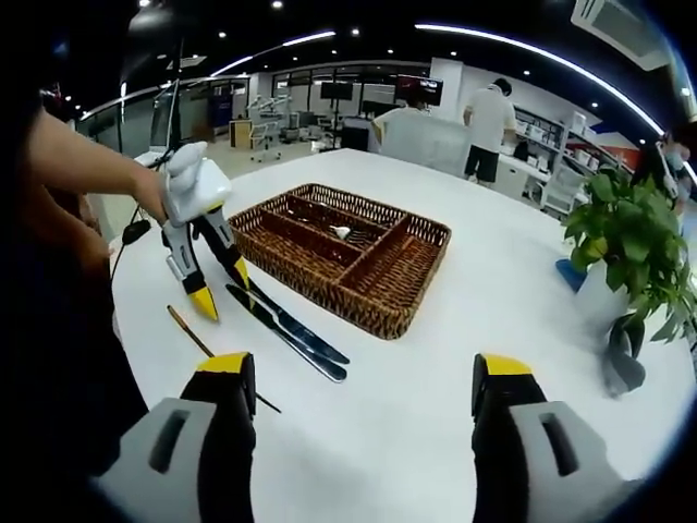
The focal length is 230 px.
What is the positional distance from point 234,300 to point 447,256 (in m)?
0.394

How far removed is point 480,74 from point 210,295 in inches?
205.41

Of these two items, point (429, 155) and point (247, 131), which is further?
point (247, 131)

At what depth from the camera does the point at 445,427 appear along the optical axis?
18.1 cm

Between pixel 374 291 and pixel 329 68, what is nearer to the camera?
pixel 374 291

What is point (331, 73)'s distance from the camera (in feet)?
14.474

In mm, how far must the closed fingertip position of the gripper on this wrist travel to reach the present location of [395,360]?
147

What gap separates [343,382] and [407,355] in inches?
3.38

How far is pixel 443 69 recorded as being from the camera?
10.925ft

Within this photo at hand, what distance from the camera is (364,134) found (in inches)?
155.70

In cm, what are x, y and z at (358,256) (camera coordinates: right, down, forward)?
(-0.4, 0.3, 34.2)

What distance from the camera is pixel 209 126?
173.43 inches

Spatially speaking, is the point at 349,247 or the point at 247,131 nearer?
the point at 349,247

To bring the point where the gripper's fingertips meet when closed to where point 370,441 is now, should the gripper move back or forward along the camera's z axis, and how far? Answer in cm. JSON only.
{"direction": "forward", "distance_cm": 4.1}

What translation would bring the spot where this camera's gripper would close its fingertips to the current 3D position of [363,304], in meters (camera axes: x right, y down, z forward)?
(-0.009, 0.003, 0.133)

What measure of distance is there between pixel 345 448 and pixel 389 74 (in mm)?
5703

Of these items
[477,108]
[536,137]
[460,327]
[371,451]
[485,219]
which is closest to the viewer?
[371,451]

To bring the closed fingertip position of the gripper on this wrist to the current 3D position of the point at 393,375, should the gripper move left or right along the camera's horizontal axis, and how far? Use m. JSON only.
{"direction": "right", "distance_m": 0.026}

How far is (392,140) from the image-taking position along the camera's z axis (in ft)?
3.610

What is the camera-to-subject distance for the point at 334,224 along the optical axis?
452mm

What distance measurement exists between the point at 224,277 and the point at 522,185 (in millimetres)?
2955

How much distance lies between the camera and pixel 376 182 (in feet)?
2.498

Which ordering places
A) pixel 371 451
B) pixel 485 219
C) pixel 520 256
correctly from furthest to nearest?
pixel 485 219
pixel 520 256
pixel 371 451

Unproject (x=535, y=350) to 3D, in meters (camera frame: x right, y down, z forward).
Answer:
(0.274, 0.151, 0.261)

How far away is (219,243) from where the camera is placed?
25.3cm

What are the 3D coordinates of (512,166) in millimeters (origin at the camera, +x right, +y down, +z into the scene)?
(1824, -1064, 2194)

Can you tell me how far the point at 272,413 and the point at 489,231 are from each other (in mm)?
651
